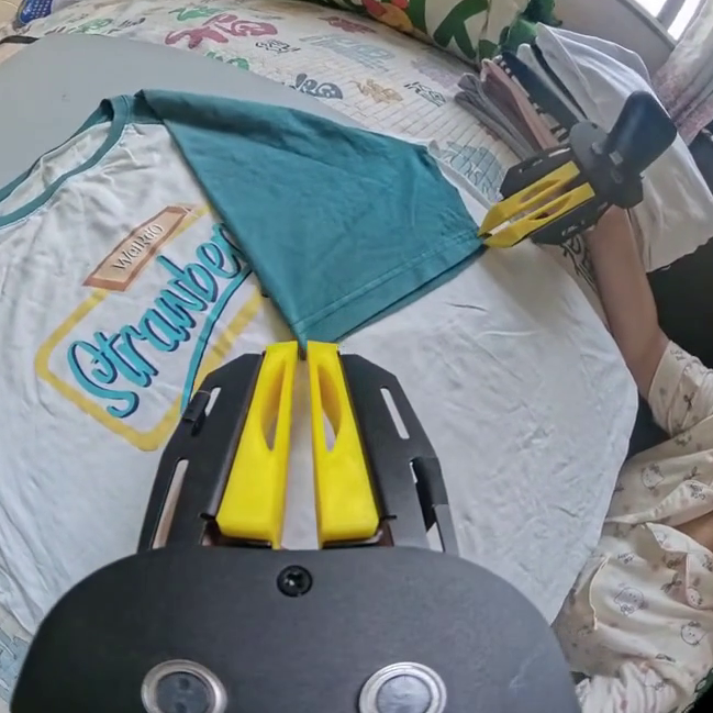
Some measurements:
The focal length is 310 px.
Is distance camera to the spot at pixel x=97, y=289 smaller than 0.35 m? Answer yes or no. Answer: Yes
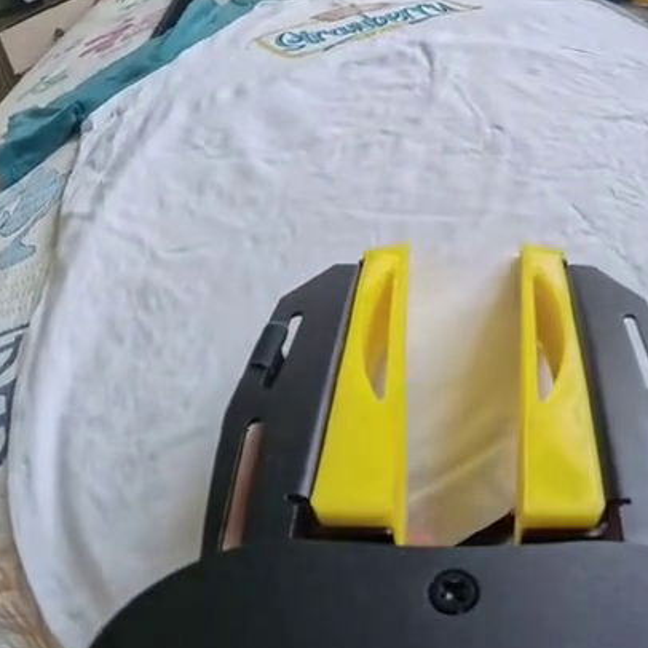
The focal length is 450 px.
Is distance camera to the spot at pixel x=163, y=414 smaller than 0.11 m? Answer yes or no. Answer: No
